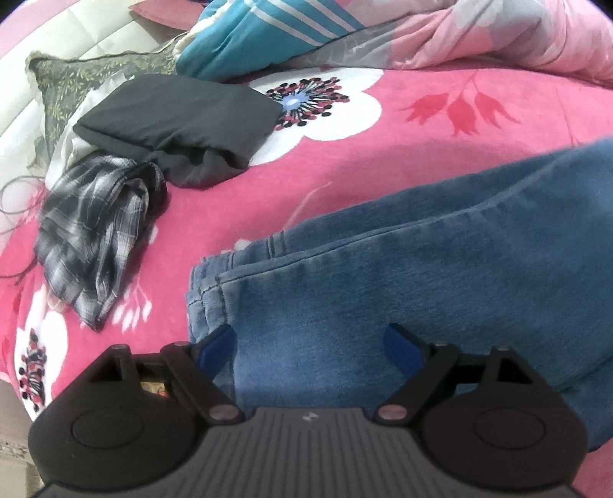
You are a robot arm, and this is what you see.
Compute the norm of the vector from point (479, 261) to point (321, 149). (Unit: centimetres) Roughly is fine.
Approx. 19 centimetres.

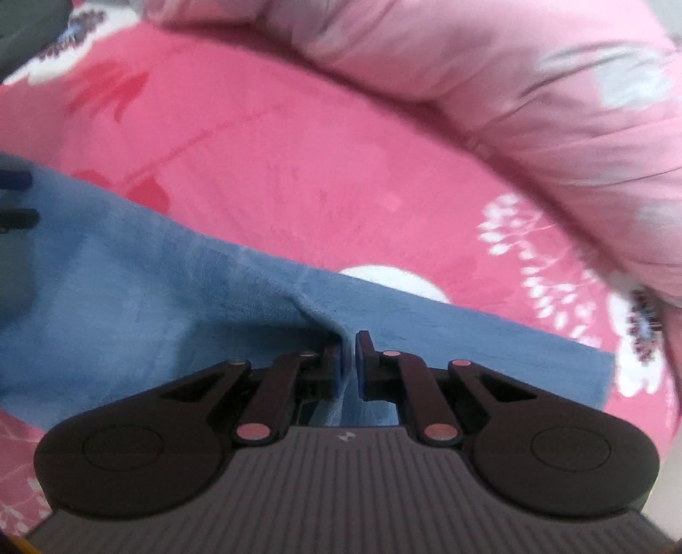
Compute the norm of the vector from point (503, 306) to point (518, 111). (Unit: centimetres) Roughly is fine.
Approx. 15 centimetres.

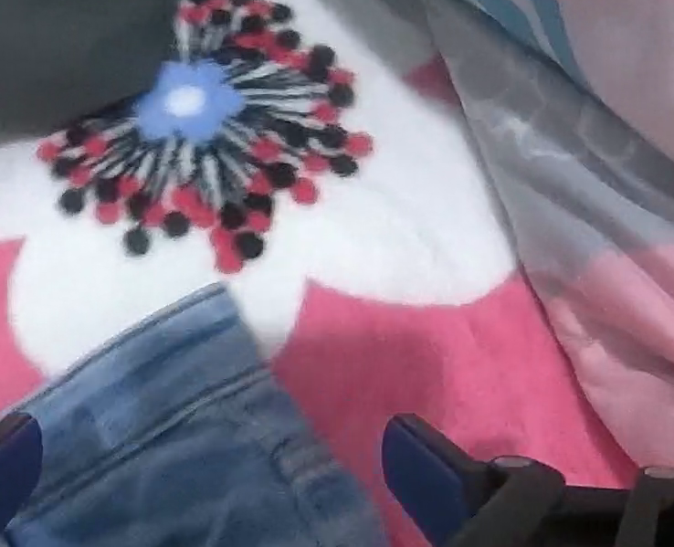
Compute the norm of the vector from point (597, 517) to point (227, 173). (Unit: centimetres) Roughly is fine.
Approx. 18 centimetres.

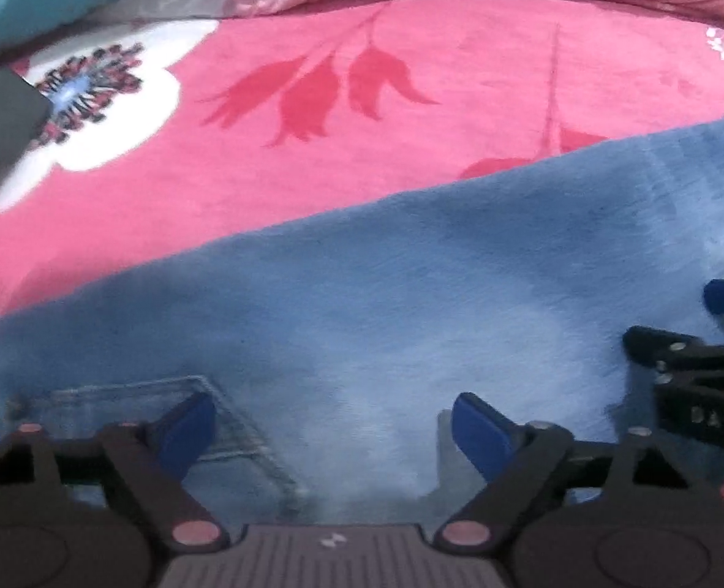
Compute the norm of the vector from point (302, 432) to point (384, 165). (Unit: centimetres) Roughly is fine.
Approx. 15 centimetres.

